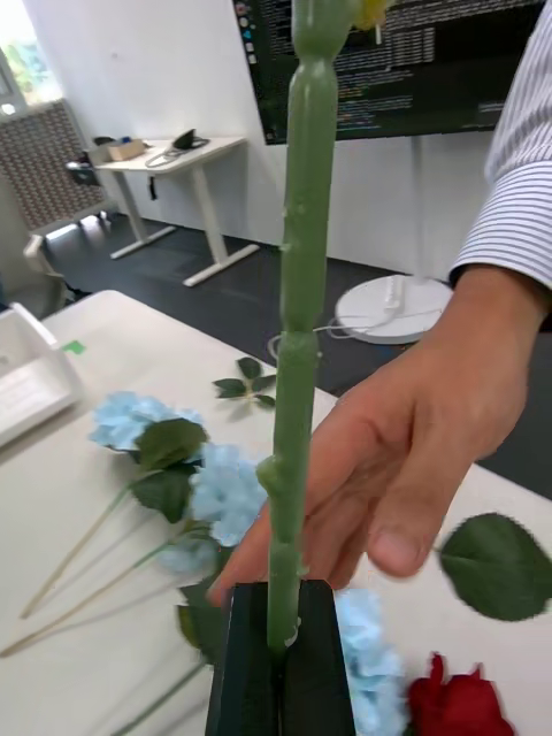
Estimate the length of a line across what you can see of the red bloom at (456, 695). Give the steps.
Physical size ≈ 5.7 cm
Edges: (408, 695), (496, 695)
Size in the image = 496 - 408 = 88 px
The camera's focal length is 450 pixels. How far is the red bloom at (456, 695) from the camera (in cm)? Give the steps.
Distance = focal length * physical size / size in the image = 450 * 5.7 / 88 = 29.1 cm
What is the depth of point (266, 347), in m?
2.093
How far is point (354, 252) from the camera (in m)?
2.441
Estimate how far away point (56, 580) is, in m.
0.506
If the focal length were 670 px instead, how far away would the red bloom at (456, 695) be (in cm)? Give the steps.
Distance = focal length * physical size / size in the image = 670 * 5.7 / 88 = 43.4 cm
